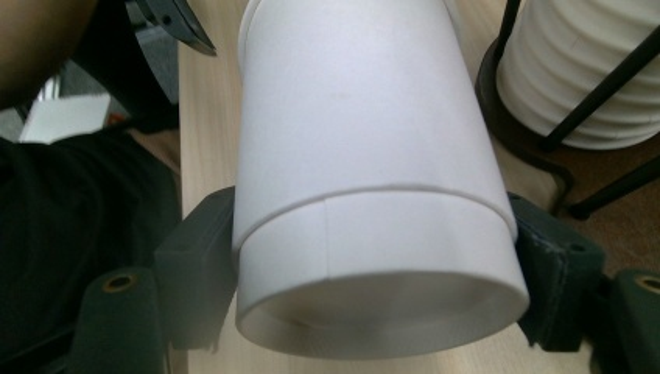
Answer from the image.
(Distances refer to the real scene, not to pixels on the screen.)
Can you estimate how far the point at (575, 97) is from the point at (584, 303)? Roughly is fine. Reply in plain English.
Approximately 118 millimetres.
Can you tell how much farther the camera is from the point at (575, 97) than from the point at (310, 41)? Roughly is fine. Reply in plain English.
My estimate is 78 millimetres.
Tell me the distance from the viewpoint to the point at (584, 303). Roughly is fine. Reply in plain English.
Approximately 64 millimetres.
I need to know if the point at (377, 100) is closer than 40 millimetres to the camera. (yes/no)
no
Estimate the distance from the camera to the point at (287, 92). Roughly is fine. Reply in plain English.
Looks like 65 millimetres.
